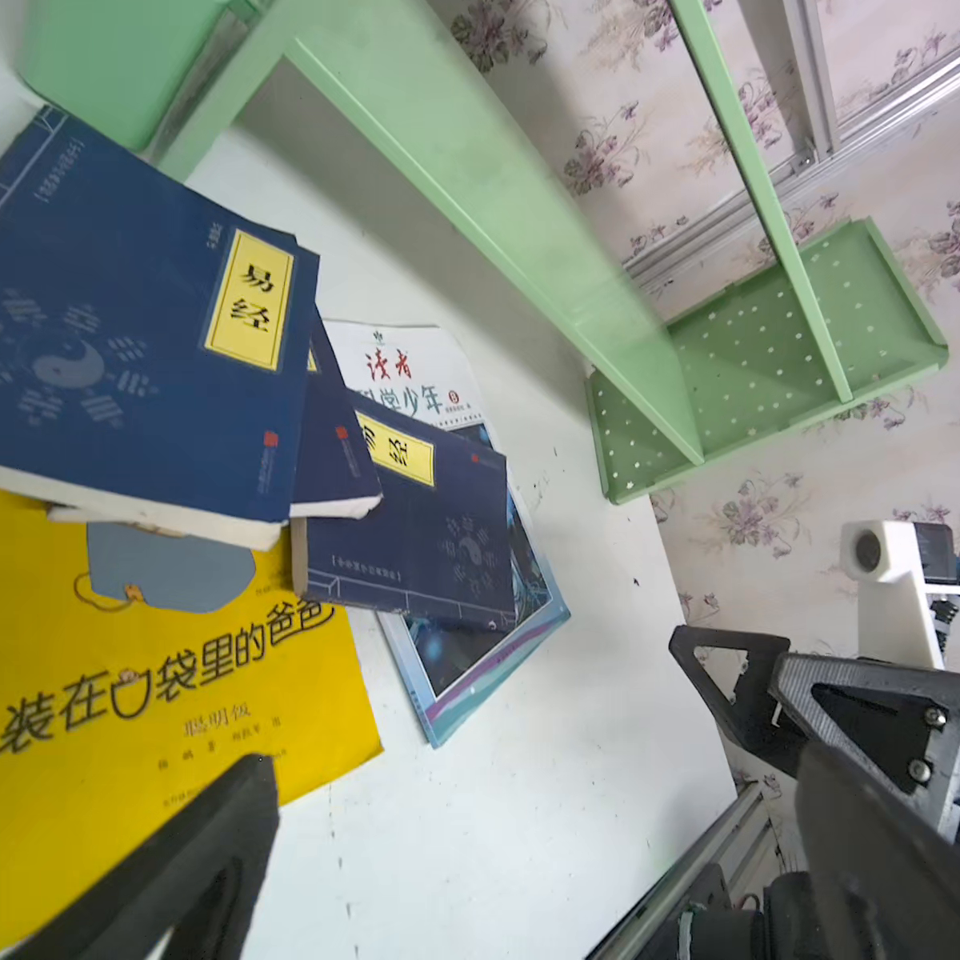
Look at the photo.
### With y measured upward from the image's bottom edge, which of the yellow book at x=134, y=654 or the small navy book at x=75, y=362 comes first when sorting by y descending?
the small navy book

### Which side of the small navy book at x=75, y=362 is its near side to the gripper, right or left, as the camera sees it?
right

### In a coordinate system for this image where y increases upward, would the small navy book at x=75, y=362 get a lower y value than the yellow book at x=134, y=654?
no

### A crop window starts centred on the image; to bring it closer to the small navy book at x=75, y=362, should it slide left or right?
left

